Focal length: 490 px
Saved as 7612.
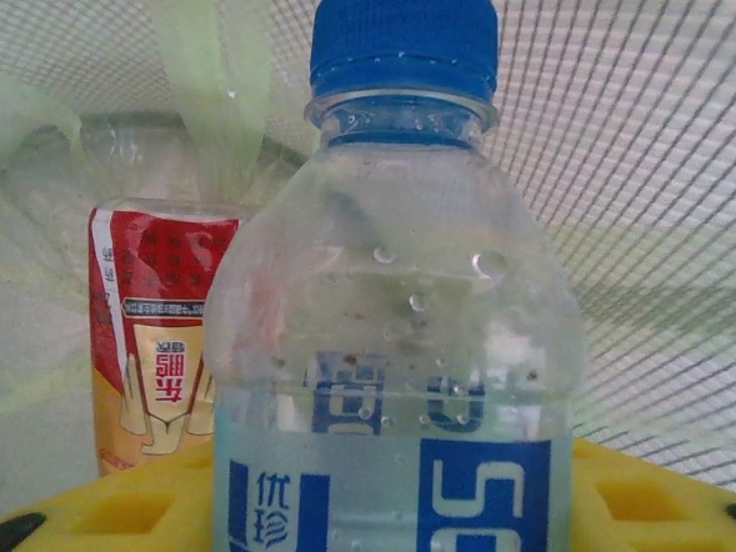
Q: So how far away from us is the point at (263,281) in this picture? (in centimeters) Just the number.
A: 7
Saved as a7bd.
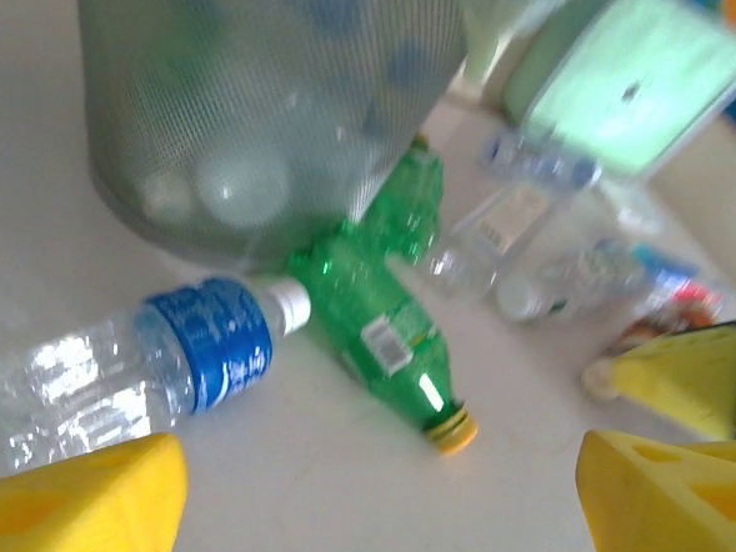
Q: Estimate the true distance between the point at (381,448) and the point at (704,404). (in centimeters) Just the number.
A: 17
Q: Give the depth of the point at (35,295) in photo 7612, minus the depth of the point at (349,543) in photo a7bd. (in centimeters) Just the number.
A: -7
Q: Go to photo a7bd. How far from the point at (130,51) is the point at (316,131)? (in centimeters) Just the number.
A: 10
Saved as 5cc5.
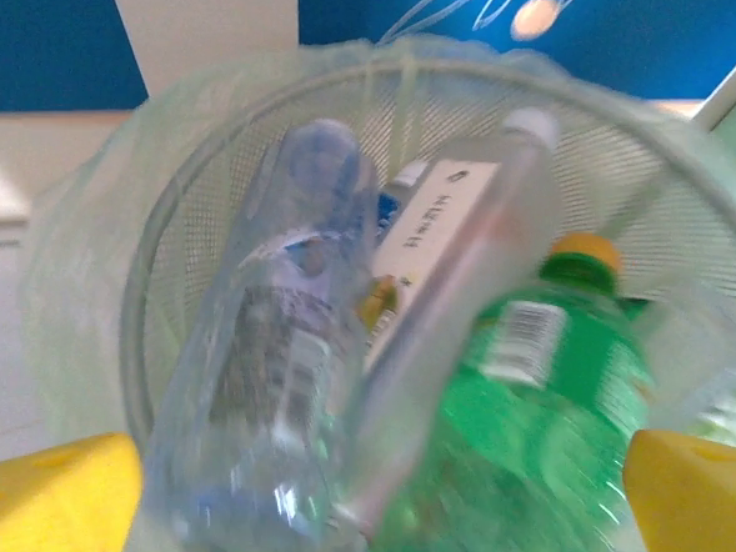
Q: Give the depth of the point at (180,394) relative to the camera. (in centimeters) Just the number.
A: 16
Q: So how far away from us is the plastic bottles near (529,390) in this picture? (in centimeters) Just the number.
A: 14
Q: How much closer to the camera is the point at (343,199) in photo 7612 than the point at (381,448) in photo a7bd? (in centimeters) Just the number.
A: 23
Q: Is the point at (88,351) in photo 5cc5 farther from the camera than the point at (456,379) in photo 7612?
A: yes
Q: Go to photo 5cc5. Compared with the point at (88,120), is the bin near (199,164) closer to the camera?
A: yes
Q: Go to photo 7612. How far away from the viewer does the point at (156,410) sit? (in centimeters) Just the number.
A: 15
